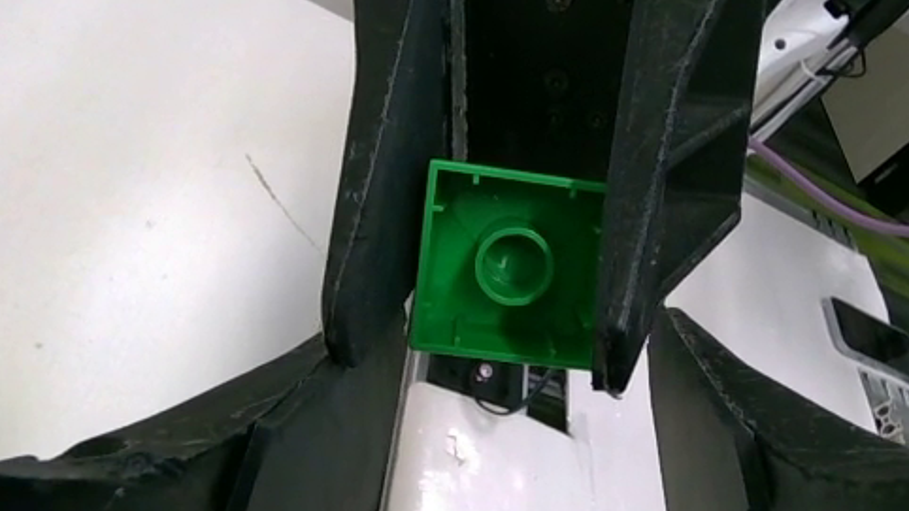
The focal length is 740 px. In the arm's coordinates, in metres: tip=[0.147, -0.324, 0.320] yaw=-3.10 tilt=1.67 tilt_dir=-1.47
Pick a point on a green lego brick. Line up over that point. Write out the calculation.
Green lego brick: pixel (510, 238)
Where the gripper would land: (520, 319)
Error right in the image ~ -0.015 m
Error up in the image ~ -0.005 m, after correcting for the viewing angle (in raw pixels, the point is above the landing spot)
Image right, in the arm's axes = (cos(yaw), sin(yaw)) = (cos(-3.10), sin(-3.10)) = (-0.999, -0.042)
Image up, in the arm's axes = (-sin(yaw), cos(yaw)) = (0.042, -0.999)
Move = error right * image right + error up * image up = -0.015 * (-0.999, -0.042) + (-0.005) * (0.042, -0.999) = (0.015, 0.006) m
Target = tip + move = (0.147, -0.324) + (0.015, 0.006) = (0.162, -0.318) m
Distance to move = sqrt(0.015**2 + 0.006**2) = 0.016 m
Lined up before moving (within 0.02 m)? 0.016 < 0.02, so yes
